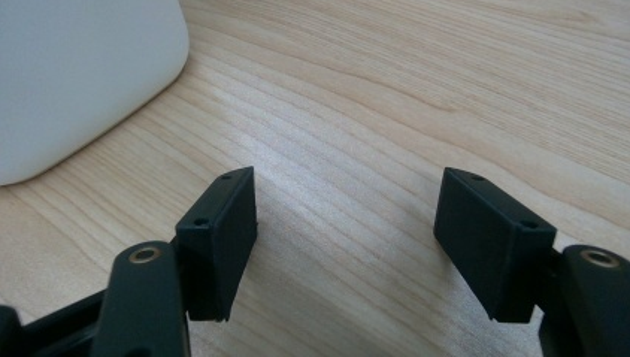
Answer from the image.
Camera-to-point at column 14, row 169 range, in millimeters? Tell me briefly.
Answer:
111 millimeters from the camera.
Tell me how far it is between the point at column 111, row 73 and the point at column 585, row 121. Use millimeters. Tell me briefly.
Answer:
Best guess: 185 millimeters.
How far does the point at column 115, row 50 lie from the point of view of this shot, in millimeters? Tell me briefly.
Answer:
118 millimeters from the camera.
How far is the point at column 585, row 121 from me, looking through this camera, in millimeters? Tell me briefly.
Answer:
Maybe 128 millimeters.
Find the distance between the point at column 593, row 121 and the point at column 14, row 169. Use millimeters. Tell me briefly.
Answer:
Around 216 millimeters, point to point.
I wonder if the point at column 111, row 73 is further away from the camera than the point at column 387, row 289.
Answer:
yes
Between the point at column 387, row 289 and the point at column 115, row 50, what's the distance, in millimeters? Tell me briefly.
Answer:
About 126 millimeters apart.
Compute the depth of the point at column 593, row 121 in camera coordinates. Use millimeters. Answer in a sentence.
Answer:
It's roughly 128 millimeters from the lens.
